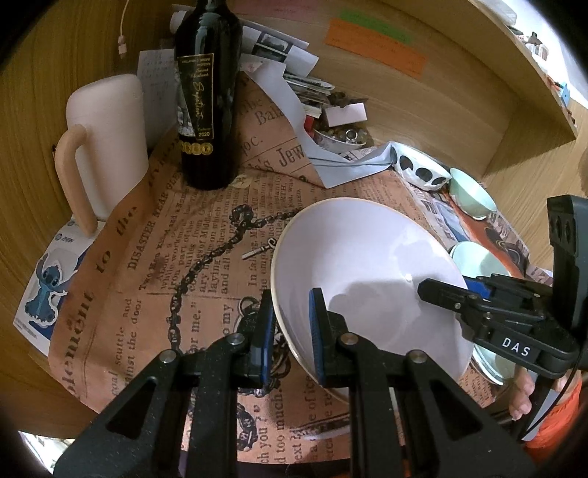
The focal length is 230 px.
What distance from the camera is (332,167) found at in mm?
331

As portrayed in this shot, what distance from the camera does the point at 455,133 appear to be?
39.5 cm

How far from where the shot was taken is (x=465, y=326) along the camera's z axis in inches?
4.71

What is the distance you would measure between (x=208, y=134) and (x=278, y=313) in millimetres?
197

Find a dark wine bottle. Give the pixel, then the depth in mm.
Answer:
(208, 92), 173 mm

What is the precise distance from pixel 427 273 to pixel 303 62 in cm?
28.9

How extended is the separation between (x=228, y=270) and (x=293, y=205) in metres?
0.116

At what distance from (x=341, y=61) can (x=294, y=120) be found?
19.3 centimetres

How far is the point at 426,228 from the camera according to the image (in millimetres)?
289

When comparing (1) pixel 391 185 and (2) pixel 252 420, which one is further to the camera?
(1) pixel 391 185

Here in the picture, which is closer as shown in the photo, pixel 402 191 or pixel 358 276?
pixel 358 276

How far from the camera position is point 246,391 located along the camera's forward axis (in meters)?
0.116

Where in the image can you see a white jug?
(107,147)

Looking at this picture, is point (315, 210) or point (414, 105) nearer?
point (315, 210)

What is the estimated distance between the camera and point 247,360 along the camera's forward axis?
0.071 metres

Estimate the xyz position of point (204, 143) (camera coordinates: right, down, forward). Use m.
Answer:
(-0.095, -0.100, 0.213)

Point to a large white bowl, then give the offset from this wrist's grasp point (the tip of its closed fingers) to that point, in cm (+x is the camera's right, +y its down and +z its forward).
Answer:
(368, 268), offset (6.4, -0.7, 5.6)

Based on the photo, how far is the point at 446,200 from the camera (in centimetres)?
38.9

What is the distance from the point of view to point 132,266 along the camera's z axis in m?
0.167

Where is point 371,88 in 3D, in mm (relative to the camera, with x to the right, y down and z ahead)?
(152, -291, 354)

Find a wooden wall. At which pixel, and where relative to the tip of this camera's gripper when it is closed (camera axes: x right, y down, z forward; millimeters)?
(423, 92), offset (270, -336, 211)
